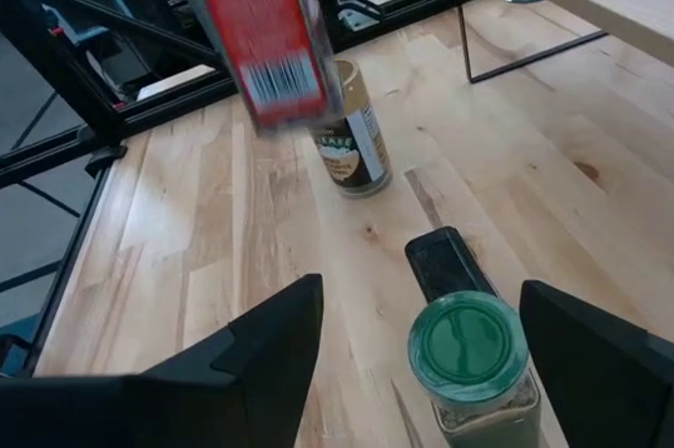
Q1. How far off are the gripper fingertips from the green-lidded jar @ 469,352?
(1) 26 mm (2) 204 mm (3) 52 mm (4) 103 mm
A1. 3

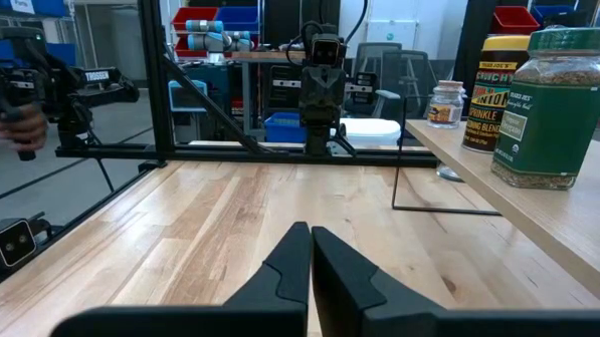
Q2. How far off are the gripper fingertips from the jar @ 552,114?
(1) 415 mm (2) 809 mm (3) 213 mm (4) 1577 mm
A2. 3

